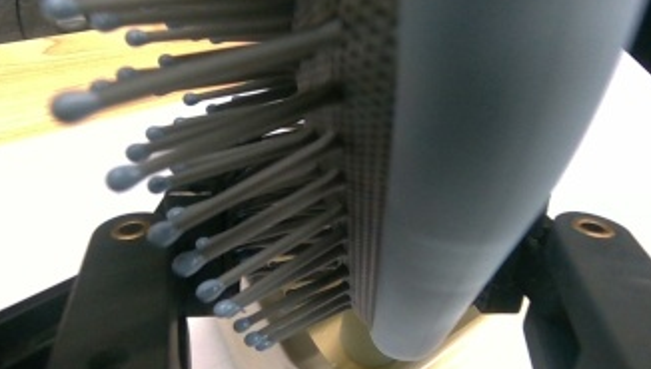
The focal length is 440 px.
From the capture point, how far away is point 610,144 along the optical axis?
34.1 centimetres

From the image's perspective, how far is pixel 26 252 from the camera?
0.200m

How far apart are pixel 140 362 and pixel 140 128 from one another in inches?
8.77

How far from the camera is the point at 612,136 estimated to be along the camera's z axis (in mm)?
346

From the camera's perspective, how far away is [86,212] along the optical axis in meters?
0.217

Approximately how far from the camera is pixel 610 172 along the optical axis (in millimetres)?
324

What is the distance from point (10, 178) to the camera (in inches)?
8.55

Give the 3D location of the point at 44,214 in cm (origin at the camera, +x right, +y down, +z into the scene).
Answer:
(-13.9, 1.5, 21.2)

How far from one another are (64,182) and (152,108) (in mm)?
66

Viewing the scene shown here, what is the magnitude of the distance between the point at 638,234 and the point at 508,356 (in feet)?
0.482

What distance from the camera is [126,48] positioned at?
302 mm

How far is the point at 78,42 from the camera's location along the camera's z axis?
0.297m

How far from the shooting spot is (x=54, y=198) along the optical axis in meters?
0.217

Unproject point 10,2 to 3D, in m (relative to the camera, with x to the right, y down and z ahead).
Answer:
(-0.843, -0.487, 1.138)

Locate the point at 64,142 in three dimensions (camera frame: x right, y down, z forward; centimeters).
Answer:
(-14.3, -2.3, 23.4)

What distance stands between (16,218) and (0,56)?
13.5 cm
